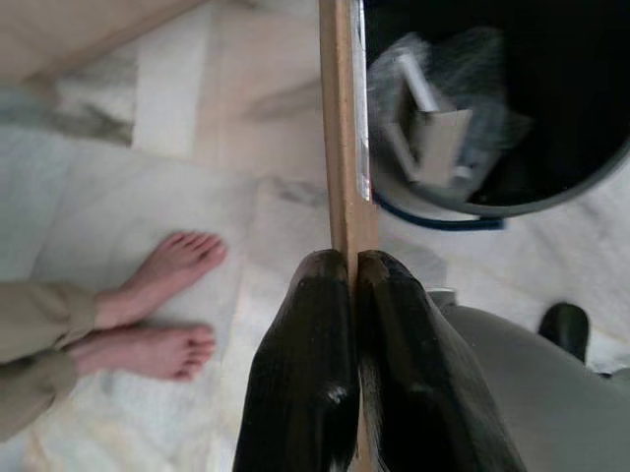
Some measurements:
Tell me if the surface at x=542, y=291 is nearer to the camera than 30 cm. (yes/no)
No.
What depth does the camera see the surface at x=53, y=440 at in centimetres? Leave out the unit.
69.9
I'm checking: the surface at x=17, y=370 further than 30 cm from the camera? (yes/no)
Yes.
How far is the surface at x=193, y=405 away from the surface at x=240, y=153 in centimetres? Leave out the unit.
43.1
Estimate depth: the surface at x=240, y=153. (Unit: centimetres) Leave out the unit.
66.3
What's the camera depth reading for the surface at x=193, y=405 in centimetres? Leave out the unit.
67.2
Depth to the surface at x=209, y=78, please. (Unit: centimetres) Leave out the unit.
67.4
